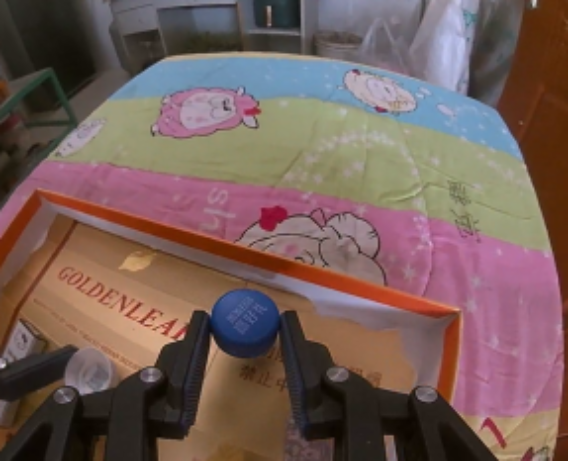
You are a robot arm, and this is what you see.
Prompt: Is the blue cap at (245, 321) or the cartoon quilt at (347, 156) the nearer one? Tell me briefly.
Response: That would be the blue cap.

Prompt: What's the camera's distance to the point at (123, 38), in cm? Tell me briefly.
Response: Somewhere near 135.8 cm.

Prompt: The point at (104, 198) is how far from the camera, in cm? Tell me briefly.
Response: Roughly 20.6 cm.

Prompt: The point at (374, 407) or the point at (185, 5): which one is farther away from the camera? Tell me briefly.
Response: The point at (185, 5) is the farther one.

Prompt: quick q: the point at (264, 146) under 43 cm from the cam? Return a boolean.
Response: true

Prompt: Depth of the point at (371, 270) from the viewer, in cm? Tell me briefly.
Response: Depth: 16.8 cm.

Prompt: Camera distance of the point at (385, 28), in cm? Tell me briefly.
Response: The depth is 83.5 cm.

